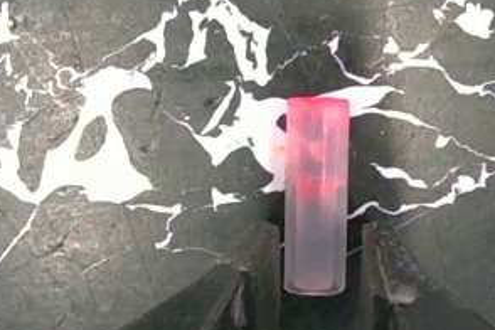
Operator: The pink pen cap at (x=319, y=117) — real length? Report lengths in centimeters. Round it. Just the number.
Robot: 4
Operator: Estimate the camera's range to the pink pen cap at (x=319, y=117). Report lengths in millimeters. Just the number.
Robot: 147
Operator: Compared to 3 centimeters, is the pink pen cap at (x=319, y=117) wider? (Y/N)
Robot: N
